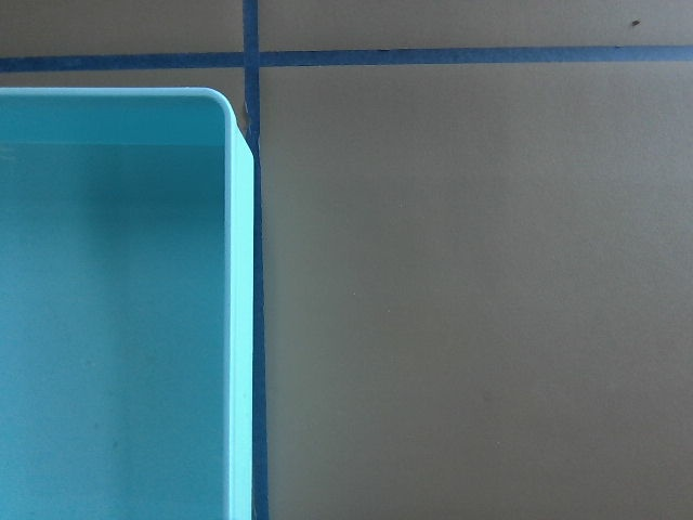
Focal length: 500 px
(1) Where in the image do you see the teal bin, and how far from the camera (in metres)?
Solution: (107, 324), 0.349 metres
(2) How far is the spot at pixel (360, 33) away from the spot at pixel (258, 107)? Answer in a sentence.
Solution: It's about 0.086 metres.
